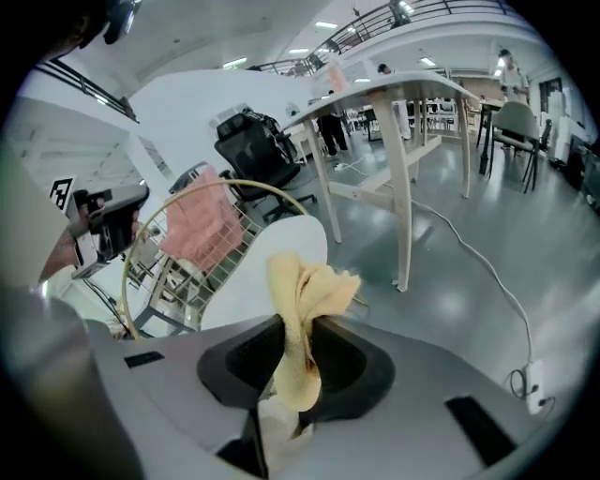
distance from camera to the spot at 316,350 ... 9.1 cm
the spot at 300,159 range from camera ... 339.0 cm
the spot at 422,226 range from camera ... 75.2 cm
